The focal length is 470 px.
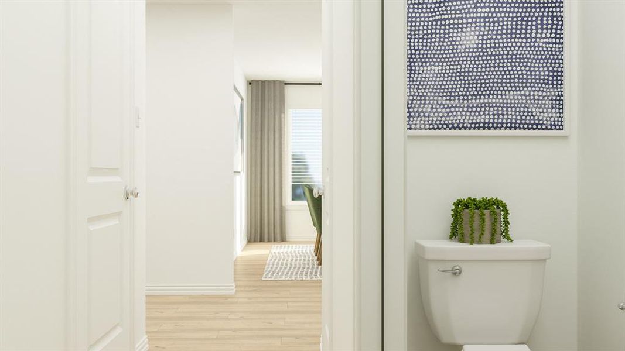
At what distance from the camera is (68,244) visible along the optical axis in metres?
1.49

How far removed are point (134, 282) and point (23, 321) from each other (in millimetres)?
885

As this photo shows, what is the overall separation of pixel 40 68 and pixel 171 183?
7.54 ft

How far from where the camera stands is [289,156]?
22.5 ft

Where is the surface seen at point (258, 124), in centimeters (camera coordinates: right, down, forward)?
(-78, -73, 669)

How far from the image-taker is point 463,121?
68.9 inches

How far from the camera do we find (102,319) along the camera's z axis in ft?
5.77

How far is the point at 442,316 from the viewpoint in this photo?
162cm

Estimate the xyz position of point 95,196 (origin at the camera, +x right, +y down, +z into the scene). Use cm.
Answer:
(-78, 8, 168)

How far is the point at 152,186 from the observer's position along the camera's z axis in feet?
11.7

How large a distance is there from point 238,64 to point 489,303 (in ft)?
15.3

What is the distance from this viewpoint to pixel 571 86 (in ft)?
5.73

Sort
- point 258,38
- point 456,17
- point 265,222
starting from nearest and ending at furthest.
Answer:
point 456,17 < point 258,38 < point 265,222

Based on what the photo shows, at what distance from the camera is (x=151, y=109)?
357 cm

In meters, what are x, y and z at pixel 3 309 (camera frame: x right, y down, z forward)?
(-0.78, 0.34, 1.17)

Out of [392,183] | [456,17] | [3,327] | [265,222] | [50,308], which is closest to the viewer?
[392,183]

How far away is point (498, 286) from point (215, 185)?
95.8 inches

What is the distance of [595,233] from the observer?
1639 millimetres

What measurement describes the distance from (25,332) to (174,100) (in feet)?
8.28

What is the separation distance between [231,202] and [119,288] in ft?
5.54

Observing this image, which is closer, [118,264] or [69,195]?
[69,195]

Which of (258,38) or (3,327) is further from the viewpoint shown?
(258,38)
